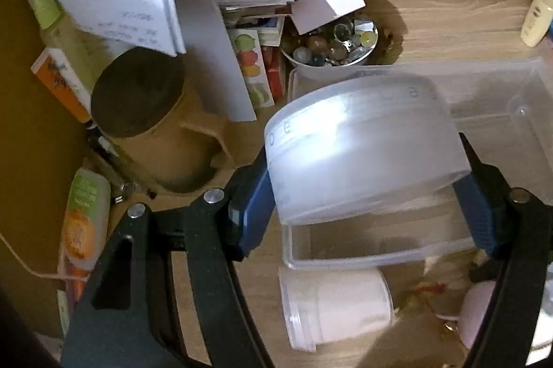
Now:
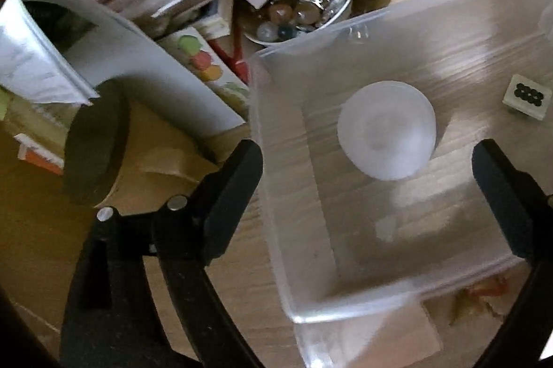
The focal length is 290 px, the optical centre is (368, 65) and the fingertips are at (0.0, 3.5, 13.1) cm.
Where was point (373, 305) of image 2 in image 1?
[347, 264]
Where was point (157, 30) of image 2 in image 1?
[228, 21]
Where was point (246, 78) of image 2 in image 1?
[272, 84]
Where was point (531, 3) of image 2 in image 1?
[503, 89]
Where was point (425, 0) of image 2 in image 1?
[422, 68]
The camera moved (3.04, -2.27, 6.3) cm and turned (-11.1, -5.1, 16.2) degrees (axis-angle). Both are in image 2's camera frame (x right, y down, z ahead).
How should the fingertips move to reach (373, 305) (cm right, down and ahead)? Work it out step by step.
Match in image 1: (347, 264)
Lens distortion: too large to triangulate
Estimated depth: about 9.4 cm
Right of the camera: about 0.2 cm
Down from the camera: about 10.5 cm
From the fingertips = (right, down, depth) - fingertips = (0.2, 10.5, 9.4) - (0.0, 3.5, 13.1) = (0.2, 7.0, -3.7) cm
Between the fingers? no
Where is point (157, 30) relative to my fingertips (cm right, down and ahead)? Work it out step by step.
Match in image 1: (228, 21)
Lens distortion: too large to triangulate
Estimated depth: about 14.5 cm
Right of the camera: about -13.2 cm
Down from the camera: about -2.2 cm
From the fingertips = (right, down, depth) - fingertips = (-13.2, -2.2, 14.5) - (0.0, 3.5, 13.1) = (-13.2, -5.7, 1.4) cm
Between the fingers? no
